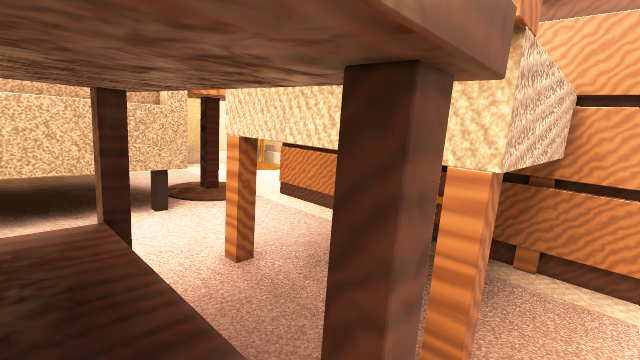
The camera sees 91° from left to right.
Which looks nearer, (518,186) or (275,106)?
(275,106)

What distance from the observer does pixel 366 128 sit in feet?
0.536

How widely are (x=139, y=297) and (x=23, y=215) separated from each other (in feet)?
3.842

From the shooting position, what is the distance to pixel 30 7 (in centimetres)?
10.8

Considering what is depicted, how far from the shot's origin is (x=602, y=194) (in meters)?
0.855

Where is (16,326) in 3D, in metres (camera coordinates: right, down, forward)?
(-0.272, 0.131, 0.283)

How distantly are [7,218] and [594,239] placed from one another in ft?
6.002

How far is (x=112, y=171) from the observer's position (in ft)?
1.805

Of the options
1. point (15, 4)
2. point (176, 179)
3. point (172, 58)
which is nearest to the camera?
point (15, 4)

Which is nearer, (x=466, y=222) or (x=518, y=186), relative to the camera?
(x=466, y=222)

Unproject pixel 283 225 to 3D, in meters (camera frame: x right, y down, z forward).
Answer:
(-0.141, 0.176, 1.225)

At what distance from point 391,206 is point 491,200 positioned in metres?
0.345

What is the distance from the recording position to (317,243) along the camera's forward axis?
106.7 centimetres

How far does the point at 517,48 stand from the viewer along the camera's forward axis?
387 mm

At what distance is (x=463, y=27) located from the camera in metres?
0.126

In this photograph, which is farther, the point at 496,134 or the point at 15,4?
the point at 496,134

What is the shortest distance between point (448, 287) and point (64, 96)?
4.162 ft

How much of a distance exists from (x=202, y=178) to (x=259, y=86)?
4.767 feet

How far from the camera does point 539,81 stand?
483 millimetres

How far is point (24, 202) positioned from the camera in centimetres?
127.6

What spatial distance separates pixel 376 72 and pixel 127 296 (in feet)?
1.143

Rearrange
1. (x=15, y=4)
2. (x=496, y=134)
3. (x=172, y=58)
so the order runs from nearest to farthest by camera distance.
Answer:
(x=15, y=4) < (x=172, y=58) < (x=496, y=134)

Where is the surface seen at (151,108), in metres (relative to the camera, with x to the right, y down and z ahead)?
(-0.632, -0.268, 1.185)
